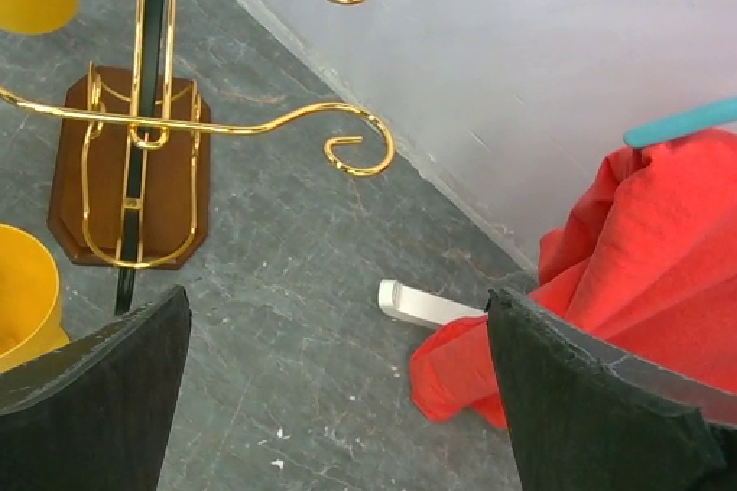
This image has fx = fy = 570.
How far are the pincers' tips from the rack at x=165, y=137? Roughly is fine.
~16 centimeters.
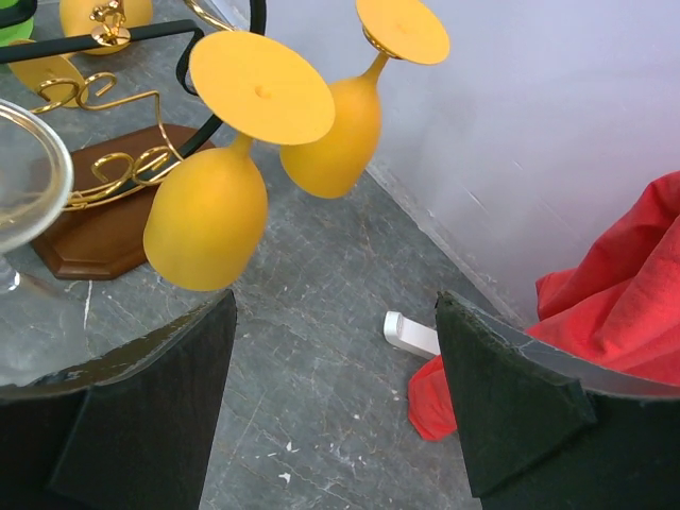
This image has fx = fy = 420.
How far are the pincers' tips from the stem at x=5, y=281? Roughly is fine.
~35 centimeters.
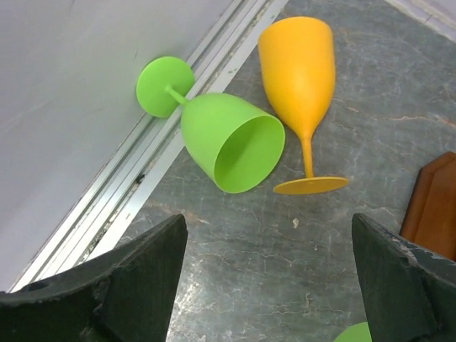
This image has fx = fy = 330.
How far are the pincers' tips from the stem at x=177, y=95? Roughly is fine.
~28 centimeters.
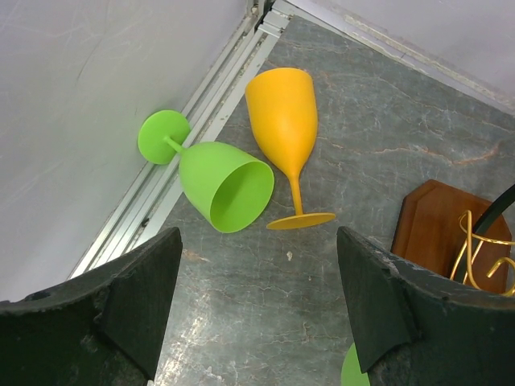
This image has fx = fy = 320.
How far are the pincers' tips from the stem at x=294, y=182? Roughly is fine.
~21 centimeters.
